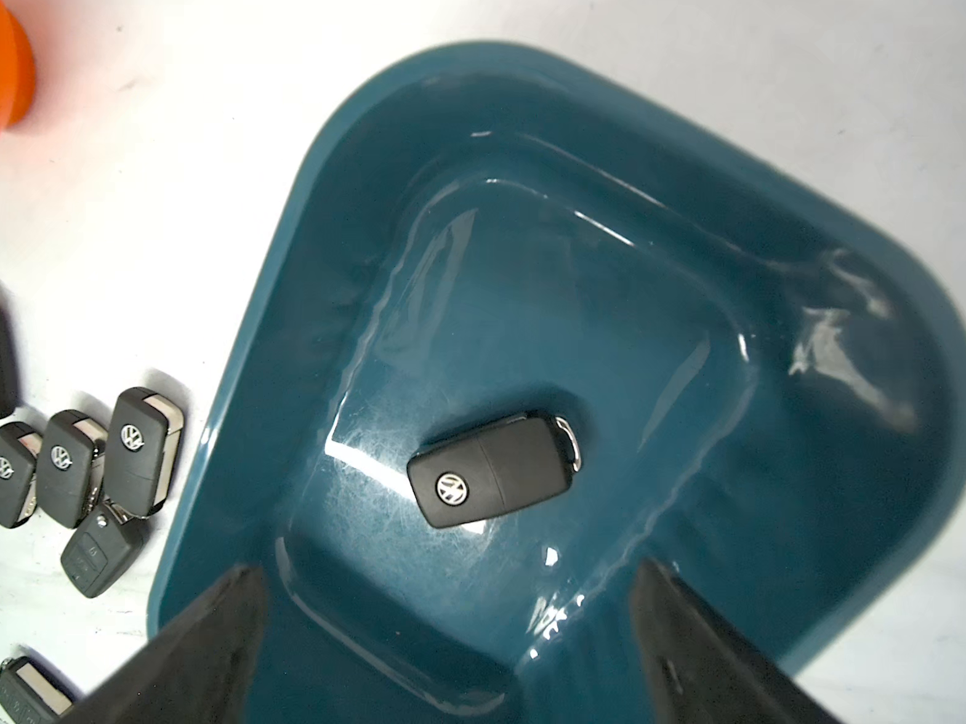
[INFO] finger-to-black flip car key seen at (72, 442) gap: 236 millimetres
